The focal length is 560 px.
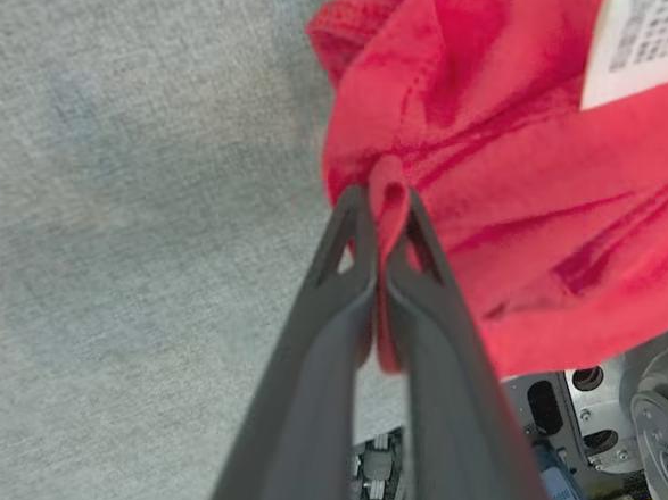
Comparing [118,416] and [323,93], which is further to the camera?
[118,416]

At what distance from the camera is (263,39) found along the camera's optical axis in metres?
0.13

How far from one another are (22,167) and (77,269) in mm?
30

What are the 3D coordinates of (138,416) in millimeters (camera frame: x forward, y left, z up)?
(178, 58, -49)

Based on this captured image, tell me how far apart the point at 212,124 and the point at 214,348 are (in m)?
0.07

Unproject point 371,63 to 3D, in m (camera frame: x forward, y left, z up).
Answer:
(0.120, -0.008, 0.042)

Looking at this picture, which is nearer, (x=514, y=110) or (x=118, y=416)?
(x=514, y=110)

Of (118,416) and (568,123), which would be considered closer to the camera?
(568,123)

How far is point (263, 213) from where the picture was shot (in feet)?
0.49

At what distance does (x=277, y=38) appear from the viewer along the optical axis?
0.13 m

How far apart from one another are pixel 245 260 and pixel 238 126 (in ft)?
0.13

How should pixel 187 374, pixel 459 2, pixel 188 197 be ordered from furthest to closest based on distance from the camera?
pixel 187 374 → pixel 188 197 → pixel 459 2

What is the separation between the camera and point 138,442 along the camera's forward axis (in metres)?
0.18

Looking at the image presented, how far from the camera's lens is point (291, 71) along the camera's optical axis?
0.13 meters

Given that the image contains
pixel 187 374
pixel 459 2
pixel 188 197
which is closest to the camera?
pixel 459 2

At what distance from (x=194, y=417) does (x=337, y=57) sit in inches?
4.71

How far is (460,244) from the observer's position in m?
0.15

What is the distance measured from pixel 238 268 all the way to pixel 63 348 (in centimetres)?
5.3

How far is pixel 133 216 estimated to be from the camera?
14.5cm

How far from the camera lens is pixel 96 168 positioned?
0.450ft

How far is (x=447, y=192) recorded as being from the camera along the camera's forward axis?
0.14 m

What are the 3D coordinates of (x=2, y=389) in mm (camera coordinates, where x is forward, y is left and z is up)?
(164, 92, -38)
